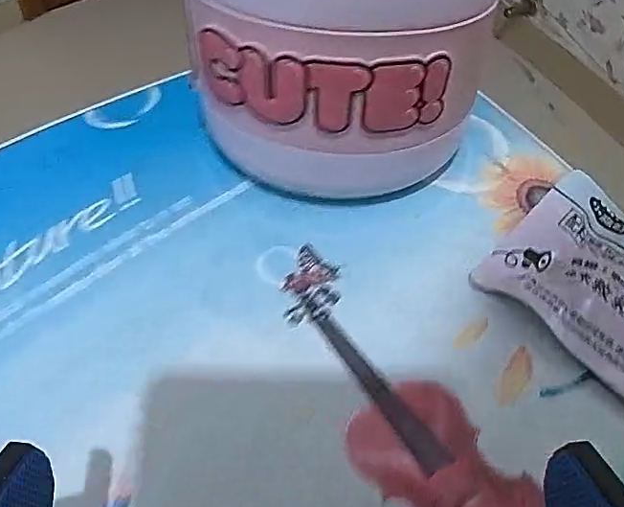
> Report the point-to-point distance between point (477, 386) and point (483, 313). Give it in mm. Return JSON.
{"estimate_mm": 26}
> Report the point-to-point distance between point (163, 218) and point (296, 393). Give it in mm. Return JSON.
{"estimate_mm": 81}
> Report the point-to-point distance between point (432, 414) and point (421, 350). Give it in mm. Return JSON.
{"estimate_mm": 21}
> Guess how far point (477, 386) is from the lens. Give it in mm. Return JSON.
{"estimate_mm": 163}
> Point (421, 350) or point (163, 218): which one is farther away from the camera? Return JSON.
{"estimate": "point (163, 218)"}
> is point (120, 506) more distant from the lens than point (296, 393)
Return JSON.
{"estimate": false}
